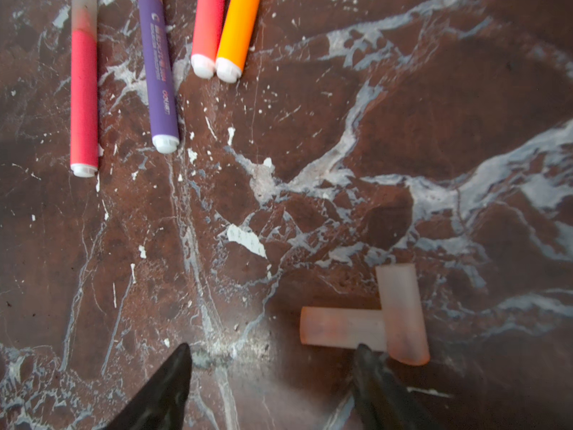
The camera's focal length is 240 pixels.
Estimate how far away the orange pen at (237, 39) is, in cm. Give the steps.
Actual size ≈ 1.5 cm
Endpoints: (221, 36), (249, 42)
Apparent size = √((249 − 221)² + (42 − 36)²) = 29 px
Distance = focal length × actual size ÷ apparent size = 240 × 1.5 ÷ 29 = 12.4 cm
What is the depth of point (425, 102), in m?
0.11
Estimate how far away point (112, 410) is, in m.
0.16
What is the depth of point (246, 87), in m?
0.14
